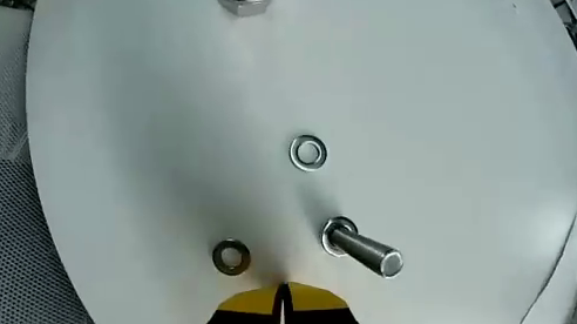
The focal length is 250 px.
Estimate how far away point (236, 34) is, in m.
0.13
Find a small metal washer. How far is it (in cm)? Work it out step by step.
Location: (304, 140)
Opposite edges: (290, 153), (326, 153)
Apparent size = 326 − 290 = 36 px
Real size ≈ 1.9 cm
Depth = focal length × real size / apparent size = 250 × 1.9 / 36 = 13.2 cm
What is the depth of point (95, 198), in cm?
11.7
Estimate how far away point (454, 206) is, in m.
0.13
